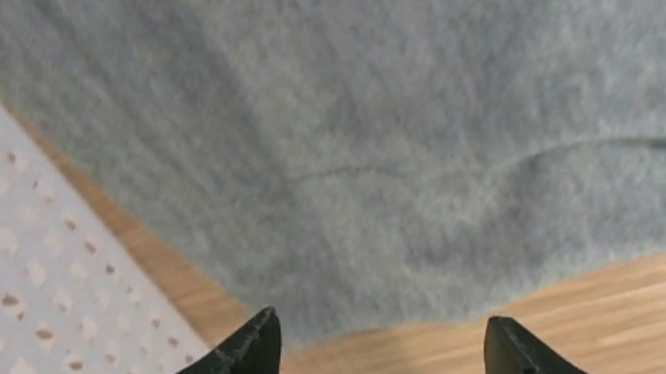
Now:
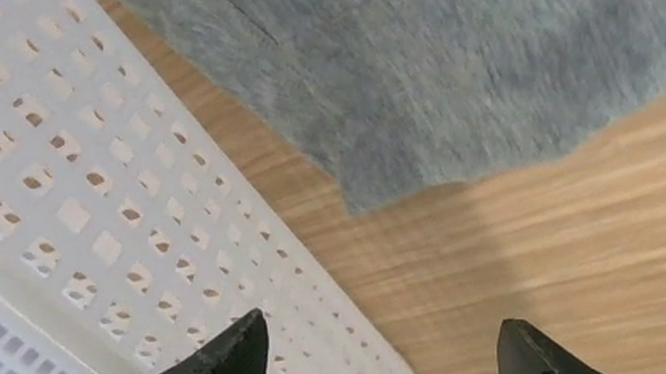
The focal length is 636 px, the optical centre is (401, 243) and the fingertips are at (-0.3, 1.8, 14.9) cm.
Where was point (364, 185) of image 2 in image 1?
[289, 328]
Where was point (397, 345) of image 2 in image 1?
out of view
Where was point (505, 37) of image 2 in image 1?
[424, 222]
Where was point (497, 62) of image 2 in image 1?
[417, 240]
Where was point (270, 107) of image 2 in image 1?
[202, 254]
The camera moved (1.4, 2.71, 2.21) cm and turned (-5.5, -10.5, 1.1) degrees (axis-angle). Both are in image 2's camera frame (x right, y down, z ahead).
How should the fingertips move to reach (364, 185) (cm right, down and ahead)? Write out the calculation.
Match in image 1: (289, 328)
Lens distortion: small
Corrected for the turn = (289, 328) rotated by (5.5, 10.5, -1.1) degrees = (408, 266)
Parallax in y = 266 - 185 = 81 px
Pixels from centre = 266 - 243 = 23 px
Depth = (focal length · move down - pixels from centre · move ahead) / parallax = (636 · 2.71 - 23 · 2.21) / 81 = (1723.56 - 50.83) / 81 = 1672.73 / 81 = 20.7 cm
Right of the camera = (x - centre x) · depth / focal length = (364 - 401) · 20.7 / 636 = -1.2 cm
Down from the camera = (y - centre y) · depth / focal length = (185 - 243) · 20.7 / 636 = -1.9 cm
From the fingertips = (right, down, depth) - fingertips = (-1.2, -1.9, 20.7) - (-0.3, 1.8, 14.9) = (-0.9, -3.7, 5.8) cm
Between the fingers? no
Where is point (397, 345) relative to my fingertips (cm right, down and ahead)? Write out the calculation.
Match in image 1: out of view, so can't triangulate
Depth ≈ 27.7 cm
Right of the camera = (x - centre x) · depth / focal length = (397 - 401) · 27.7 / 636 = -0.2 cm
Down from the camera = (y - centre y) · depth / focal length = (345 - 243) · 27.7 / 636 = 4.4 cm
From the fingertips = (right, down, depth) - fingertips = (-0.2, 4.4, 27.7) - (-0.3, 1.8, 14.9) = (0.1, 2.6, 12.8) cm
Between the fingers? no
